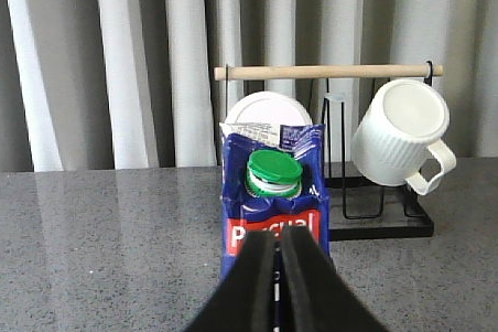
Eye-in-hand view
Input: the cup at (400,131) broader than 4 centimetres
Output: yes
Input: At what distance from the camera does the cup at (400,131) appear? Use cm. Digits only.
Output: 51.8
